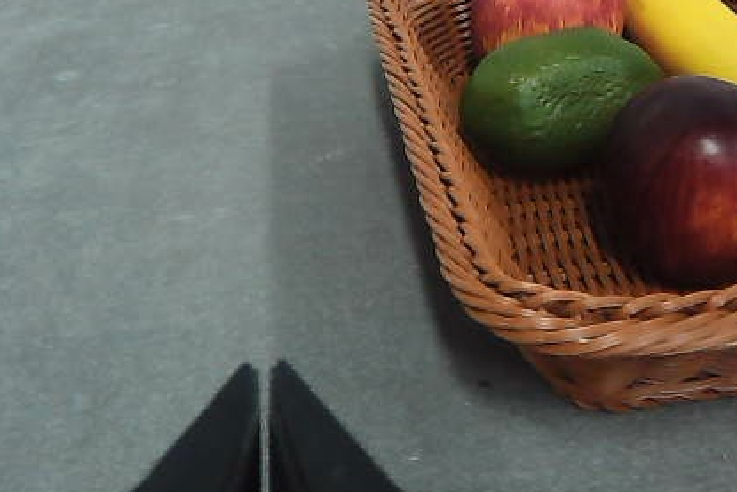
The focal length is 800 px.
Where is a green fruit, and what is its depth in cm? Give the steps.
Pixel: (542, 98)
Opposite edges: (492, 161), (604, 30)
Apparent size = √((604 − 492)² + (161 − 30)²) = 172 px
Real size ≈ 6.9 cm
Depth = focal length × real size ÷ apparent size = 800 × 6.9 ÷ 172 = 32.1 cm
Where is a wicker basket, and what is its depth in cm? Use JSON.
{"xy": [617, 315], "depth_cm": 20.3}
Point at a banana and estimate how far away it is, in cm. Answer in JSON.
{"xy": [691, 32], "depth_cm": 34.6}
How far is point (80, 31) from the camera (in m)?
0.615
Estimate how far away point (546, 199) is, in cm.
32.6
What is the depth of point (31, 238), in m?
0.377
